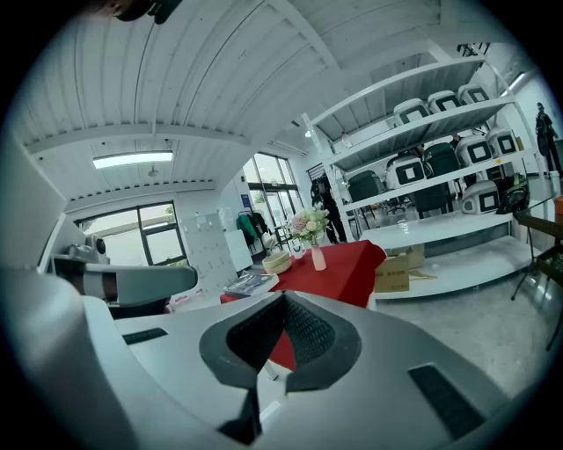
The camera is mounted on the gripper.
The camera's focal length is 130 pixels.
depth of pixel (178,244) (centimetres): 294
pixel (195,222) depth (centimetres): 279
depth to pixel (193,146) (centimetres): 199
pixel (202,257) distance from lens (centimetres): 274
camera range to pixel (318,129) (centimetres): 118
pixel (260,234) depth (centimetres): 407
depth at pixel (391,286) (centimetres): 91
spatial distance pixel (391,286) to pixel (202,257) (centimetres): 334
